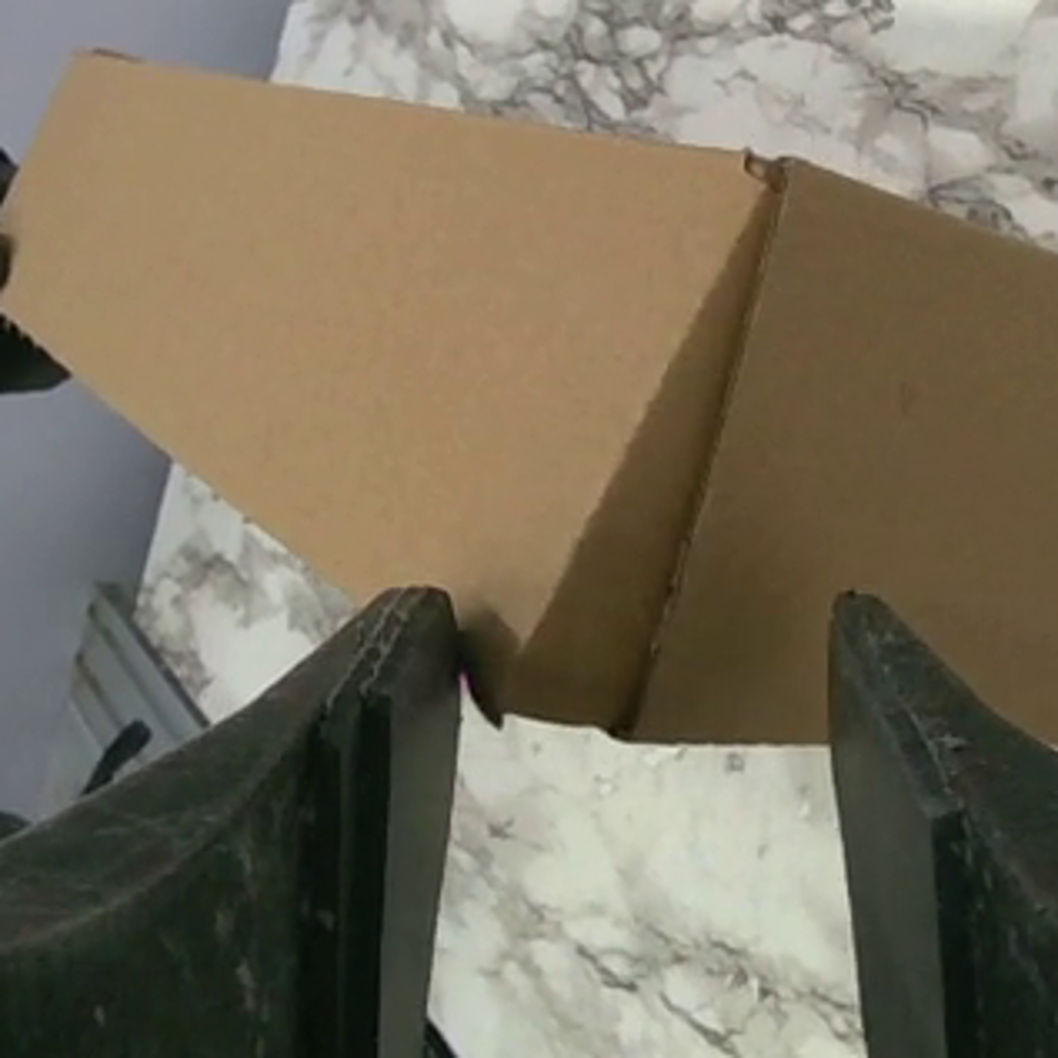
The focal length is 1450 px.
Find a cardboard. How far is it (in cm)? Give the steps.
Location: (652, 392)
Endpoints: (700, 738), (788, 160)
Size in the image = √((788 - 700)² + (738 - 160)²) = 585 px
Real size ≈ 5.8 cm
Distance from the camera = focal length × real size / size in the image = 1450 × 5.8 / 585 = 14.4 cm
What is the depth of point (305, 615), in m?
0.611
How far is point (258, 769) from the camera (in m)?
0.094
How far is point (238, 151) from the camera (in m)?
0.241
